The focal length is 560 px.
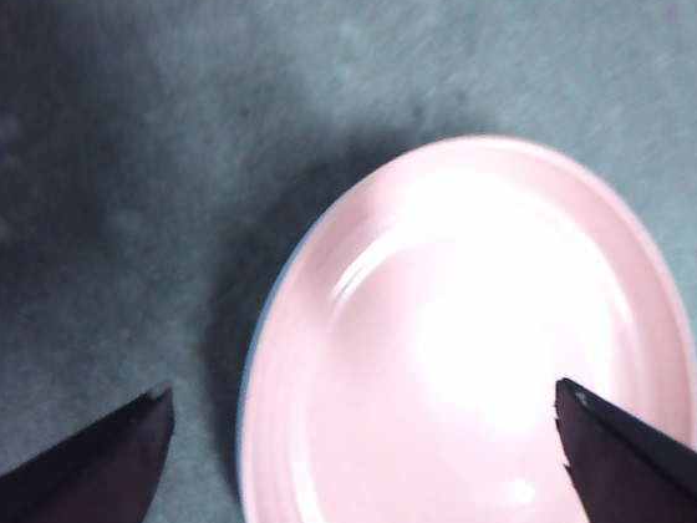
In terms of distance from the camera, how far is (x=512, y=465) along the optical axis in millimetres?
228

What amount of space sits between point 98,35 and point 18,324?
9.5 centimetres

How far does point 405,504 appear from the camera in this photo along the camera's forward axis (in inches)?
8.20

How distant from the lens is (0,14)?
176 millimetres

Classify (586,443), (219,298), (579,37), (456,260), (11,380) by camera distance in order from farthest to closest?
(579,37)
(456,260)
(219,298)
(11,380)
(586,443)

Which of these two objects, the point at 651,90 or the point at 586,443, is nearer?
the point at 586,443

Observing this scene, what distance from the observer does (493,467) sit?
225mm

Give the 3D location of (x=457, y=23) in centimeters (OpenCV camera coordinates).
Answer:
(4.8, -10.5, 24.8)

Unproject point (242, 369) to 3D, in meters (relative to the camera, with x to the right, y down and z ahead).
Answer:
(-0.037, 0.037, 0.196)

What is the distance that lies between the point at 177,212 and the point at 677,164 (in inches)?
10.22

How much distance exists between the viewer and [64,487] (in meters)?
0.09

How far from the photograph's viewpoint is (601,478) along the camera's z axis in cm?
10.0

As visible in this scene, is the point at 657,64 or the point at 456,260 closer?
the point at 456,260

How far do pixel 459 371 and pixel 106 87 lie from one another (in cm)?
16.3

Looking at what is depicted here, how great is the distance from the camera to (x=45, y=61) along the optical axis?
0.18 metres

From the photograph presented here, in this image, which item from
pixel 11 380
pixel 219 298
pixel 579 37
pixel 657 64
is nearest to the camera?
pixel 11 380

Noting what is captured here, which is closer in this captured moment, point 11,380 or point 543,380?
point 11,380

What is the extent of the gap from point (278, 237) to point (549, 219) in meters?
0.12

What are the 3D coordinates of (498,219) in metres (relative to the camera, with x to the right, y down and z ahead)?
(0.063, -0.017, 0.235)

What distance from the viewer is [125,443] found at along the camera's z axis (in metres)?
0.10

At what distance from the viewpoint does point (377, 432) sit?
20.6 cm

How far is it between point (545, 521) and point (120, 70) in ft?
0.77

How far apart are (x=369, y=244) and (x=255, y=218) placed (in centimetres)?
4.2
